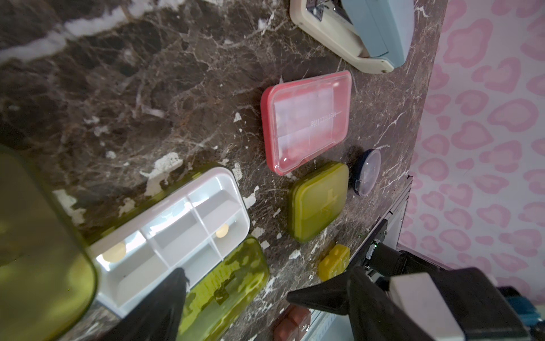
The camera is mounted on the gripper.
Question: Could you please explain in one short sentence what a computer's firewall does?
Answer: A firewall monitors network traffic and blocks connections that aren't allowed.

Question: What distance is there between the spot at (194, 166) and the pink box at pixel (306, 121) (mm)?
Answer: 94

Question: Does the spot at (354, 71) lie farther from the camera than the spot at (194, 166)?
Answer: Yes.

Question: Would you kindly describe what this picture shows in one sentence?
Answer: A robot or hand-held gripper's camera looks over a dark marbled surface holding several small plastic containers, with a pink patterned surface to the right.

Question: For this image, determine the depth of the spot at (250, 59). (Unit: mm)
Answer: 136

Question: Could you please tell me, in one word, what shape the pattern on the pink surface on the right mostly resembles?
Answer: Hearts

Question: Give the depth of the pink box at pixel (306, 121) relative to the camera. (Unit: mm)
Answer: 158

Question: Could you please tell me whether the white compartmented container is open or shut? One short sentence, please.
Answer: The white compartmented container is open.

